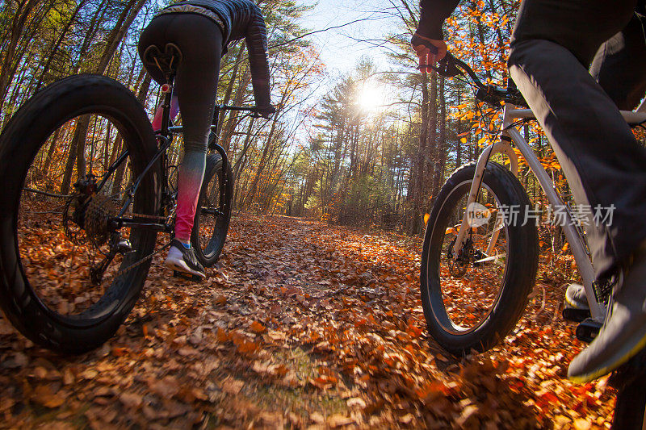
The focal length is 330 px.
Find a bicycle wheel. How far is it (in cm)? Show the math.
Pixel: (481, 264)
Edge pixels: (463, 354), (492, 162)
Apparent span = sqrt((492 - 463)**2 + (354 - 162)**2) = 194 px
Physical span ~ 79.8 cm
Distance from the camera = focal length * physical span / apparent span = 330 * 79.8 / 194 = 135.7 cm
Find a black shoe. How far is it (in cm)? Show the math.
Pixel: (183, 260)
Edge pixels: (170, 248), (205, 277)
Apparent span = sqrt((205 - 170)**2 + (277 - 248)**2) = 45 px
Physical span ~ 17.2 cm
Distance from the camera = focal length * physical span / apparent span = 330 * 17.2 / 45 = 126.1 cm
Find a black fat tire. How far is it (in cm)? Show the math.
Pixel: (513, 261)
Edge pixels: (470, 352), (494, 163)
Apparent span = sqrt((494 - 470)**2 + (352 - 163)**2) = 191 px
Physical span ~ 60.6 cm
Distance from the camera = focal length * physical span / apparent span = 330 * 60.6 / 191 = 104.7 cm
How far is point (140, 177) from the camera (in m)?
1.16
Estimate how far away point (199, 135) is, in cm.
137.3
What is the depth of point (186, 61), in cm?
124.4
